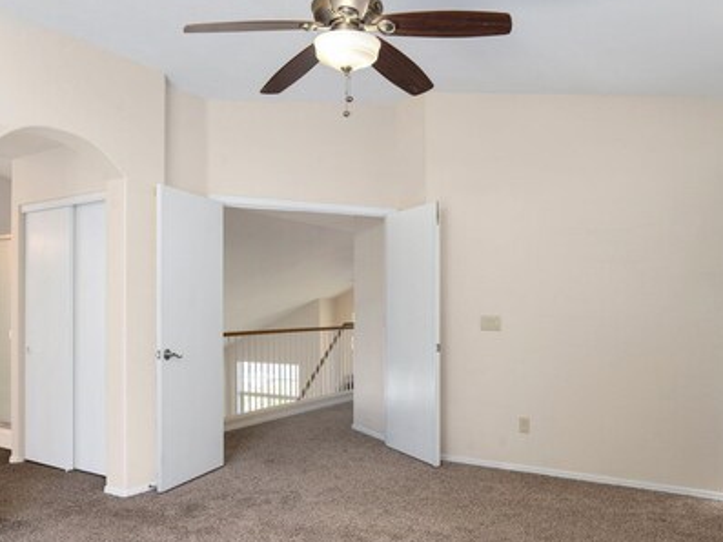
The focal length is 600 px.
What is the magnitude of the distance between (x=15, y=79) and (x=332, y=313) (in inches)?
365

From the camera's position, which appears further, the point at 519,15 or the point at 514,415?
the point at 514,415

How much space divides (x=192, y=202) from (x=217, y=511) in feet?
6.77

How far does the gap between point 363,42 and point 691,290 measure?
10.3 ft

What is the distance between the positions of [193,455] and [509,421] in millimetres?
2379

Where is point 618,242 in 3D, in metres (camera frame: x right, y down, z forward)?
(1.76, -0.18, 4.53)

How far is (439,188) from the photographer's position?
5010 millimetres

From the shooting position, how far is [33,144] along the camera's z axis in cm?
417

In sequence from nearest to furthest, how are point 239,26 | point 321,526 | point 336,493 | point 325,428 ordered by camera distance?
point 239,26, point 321,526, point 336,493, point 325,428

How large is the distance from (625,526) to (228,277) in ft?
19.2

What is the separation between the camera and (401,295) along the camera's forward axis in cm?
511

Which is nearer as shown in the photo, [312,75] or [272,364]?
[312,75]

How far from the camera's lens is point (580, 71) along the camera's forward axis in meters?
4.20

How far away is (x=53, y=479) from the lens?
394 centimetres

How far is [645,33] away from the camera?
141 inches

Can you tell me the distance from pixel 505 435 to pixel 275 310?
19.7ft

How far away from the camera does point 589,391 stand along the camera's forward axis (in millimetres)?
4534

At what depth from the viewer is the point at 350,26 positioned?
2295mm

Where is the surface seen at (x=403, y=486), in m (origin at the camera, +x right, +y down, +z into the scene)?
(0.28, 1.48, 4.14)

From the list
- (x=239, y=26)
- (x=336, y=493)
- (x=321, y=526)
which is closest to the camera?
(x=239, y=26)

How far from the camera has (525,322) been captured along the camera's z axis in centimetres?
473

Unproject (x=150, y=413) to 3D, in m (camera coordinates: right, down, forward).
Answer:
(-1.42, 0.96, 3.86)

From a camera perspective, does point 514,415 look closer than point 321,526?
No
